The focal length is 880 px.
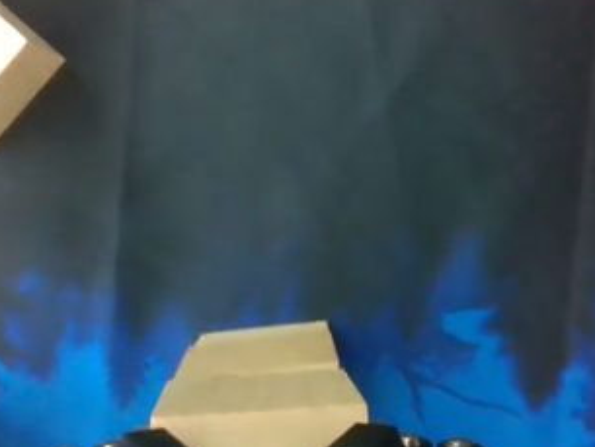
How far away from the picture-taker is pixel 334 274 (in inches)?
16.64

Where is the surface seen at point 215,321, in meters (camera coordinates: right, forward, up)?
(-0.039, 0.424, -0.047)

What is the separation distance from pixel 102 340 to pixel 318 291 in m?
0.107

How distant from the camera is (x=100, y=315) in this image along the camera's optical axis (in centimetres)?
42.4

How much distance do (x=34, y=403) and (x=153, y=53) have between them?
0.177 metres

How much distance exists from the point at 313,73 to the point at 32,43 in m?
0.130

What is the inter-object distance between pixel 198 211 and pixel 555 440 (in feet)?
0.661

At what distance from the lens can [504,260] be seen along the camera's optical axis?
42.2cm

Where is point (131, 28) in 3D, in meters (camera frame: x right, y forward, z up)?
(-0.079, 0.416, 0.093)

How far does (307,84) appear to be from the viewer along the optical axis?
41.8 cm

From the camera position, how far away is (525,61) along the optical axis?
0.417 m

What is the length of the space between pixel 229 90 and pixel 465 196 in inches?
4.85

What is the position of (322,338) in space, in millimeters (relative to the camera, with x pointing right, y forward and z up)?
(11, 383, -50)

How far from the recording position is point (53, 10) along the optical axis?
0.415m

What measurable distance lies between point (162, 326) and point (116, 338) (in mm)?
23

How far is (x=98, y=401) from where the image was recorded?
1.397 feet

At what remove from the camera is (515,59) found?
0.417 metres

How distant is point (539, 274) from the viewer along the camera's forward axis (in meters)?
0.423
